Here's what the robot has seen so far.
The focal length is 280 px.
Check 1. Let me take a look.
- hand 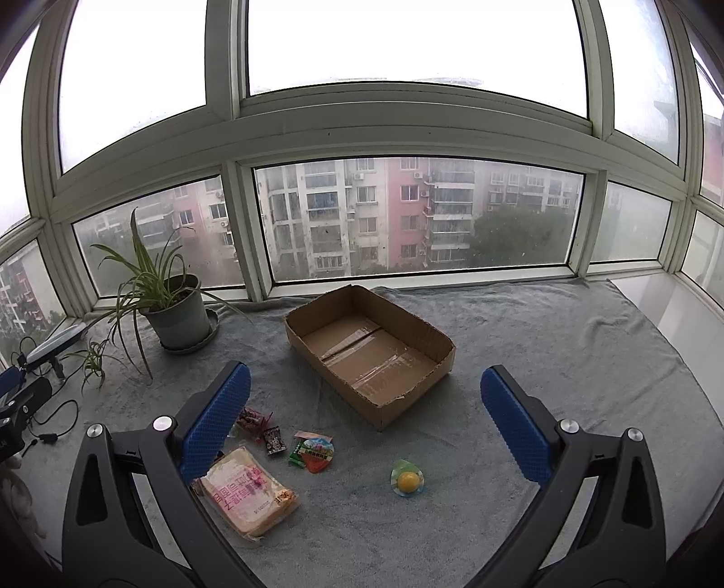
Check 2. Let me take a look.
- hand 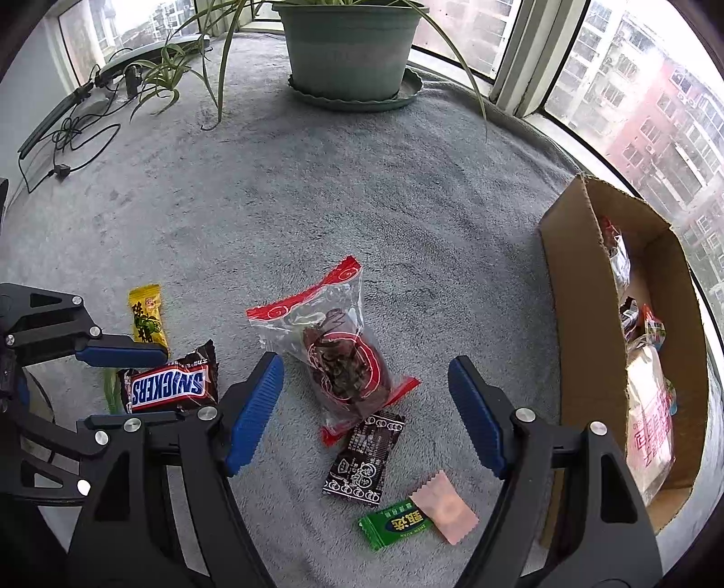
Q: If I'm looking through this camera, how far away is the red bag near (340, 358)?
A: Roughly 10.4 centimetres.
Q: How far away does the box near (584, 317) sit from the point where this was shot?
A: Roughly 12.6 centimetres.
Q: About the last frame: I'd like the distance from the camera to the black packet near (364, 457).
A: Roughly 11.4 centimetres.
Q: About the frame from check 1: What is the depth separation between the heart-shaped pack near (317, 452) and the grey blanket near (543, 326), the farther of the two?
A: Roughly 19.9 centimetres.
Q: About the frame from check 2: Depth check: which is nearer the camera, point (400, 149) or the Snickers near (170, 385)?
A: The Snickers near (170, 385).
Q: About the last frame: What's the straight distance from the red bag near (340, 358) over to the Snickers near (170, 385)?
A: Roughly 9.3 centimetres.
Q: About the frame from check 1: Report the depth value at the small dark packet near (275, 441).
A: Roughly 32.2 centimetres.
